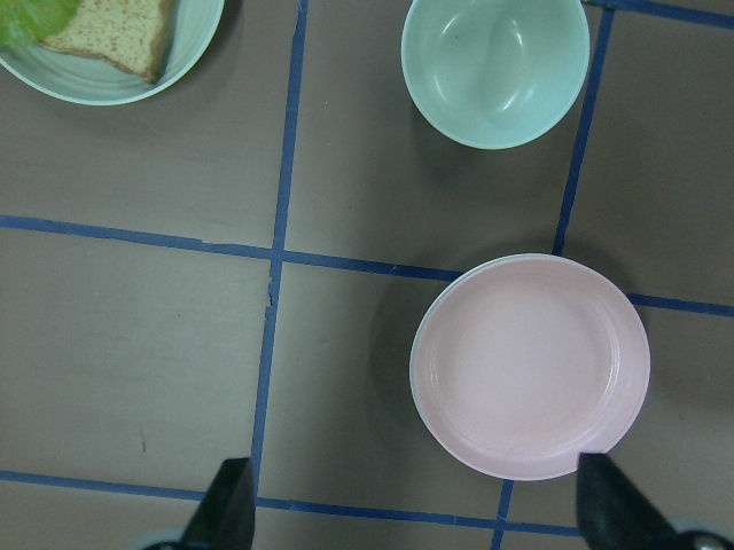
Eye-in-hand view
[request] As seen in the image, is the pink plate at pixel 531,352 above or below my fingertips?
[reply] Above
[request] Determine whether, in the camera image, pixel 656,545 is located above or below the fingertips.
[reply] Below
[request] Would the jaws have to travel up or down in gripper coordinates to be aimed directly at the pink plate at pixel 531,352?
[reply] Down
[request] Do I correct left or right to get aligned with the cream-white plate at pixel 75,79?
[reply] Left
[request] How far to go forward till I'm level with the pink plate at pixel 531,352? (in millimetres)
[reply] About 318 millimetres
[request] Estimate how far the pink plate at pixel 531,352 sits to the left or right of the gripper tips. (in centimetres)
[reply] 13.1 centimetres right
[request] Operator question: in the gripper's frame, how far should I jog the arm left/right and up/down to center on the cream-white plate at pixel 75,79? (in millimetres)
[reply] 248 millimetres left, 183 millimetres up
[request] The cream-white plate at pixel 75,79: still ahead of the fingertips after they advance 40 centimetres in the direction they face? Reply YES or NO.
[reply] NO
